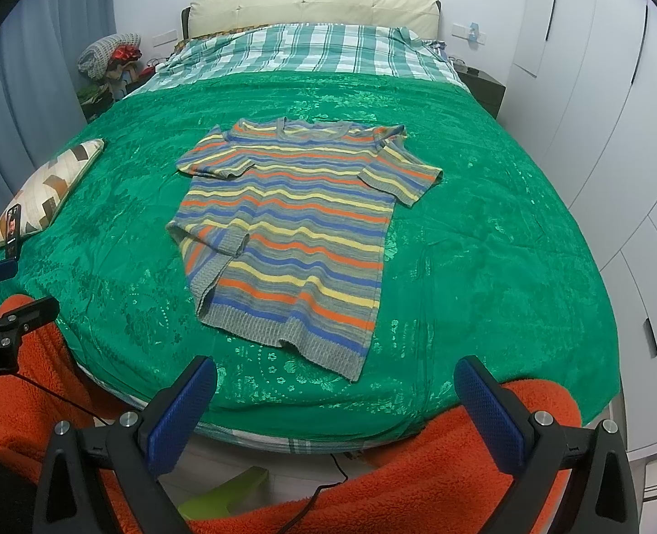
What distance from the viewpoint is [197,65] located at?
120.0 cm

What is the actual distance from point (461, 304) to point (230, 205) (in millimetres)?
368

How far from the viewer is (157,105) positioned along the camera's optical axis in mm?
838

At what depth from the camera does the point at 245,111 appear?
0.671 m

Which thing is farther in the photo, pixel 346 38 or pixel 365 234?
pixel 346 38

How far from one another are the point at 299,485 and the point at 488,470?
58.9cm

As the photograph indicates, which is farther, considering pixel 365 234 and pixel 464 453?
pixel 365 234

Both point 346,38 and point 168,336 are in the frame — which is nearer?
point 168,336

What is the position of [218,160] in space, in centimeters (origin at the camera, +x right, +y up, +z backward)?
(-22.0, 21.4, -50.3)

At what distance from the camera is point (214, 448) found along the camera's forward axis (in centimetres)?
59.3

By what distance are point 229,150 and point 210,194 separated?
148 millimetres

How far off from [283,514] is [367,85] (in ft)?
3.586

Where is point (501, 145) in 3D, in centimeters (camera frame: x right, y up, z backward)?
(44.9, 32.2, -58.2)

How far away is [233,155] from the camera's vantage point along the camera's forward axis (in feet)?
1.685

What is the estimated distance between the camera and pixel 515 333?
29.4 cm

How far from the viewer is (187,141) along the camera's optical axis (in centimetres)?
57.9

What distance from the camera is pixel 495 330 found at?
299 mm

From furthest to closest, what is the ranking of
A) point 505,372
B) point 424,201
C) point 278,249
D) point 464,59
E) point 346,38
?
point 464,59 > point 346,38 > point 424,201 > point 278,249 > point 505,372

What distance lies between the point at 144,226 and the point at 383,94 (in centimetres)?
77.1

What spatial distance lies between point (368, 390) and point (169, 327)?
0.812 ft

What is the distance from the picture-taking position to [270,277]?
334mm

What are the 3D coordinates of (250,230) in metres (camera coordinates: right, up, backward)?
(-0.107, 0.051, -0.374)

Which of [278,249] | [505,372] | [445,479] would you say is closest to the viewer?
[445,479]
